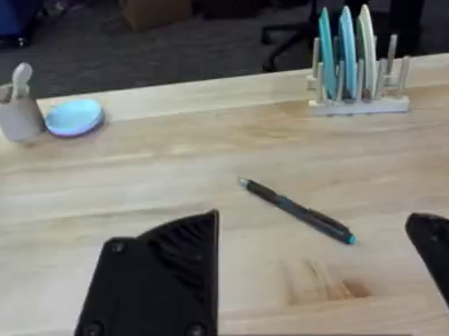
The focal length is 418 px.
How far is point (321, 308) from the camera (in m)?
0.358
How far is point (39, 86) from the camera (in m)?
2.624
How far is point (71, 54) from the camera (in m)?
2.915
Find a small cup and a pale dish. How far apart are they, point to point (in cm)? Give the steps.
Small cup: pixel (14, 110), depth: about 56.0 cm
Pale dish: pixel (74, 117), depth: about 60.7 cm
Difference in the image plane: about 6.4 cm
Depth difference = 60.7 - 56.0 = 4.7 cm
Total distance = sqrt(difference in the image plane^2 + depth difference^2) = sqrt(6.4^2 + 4.7^2) = 7.9 cm
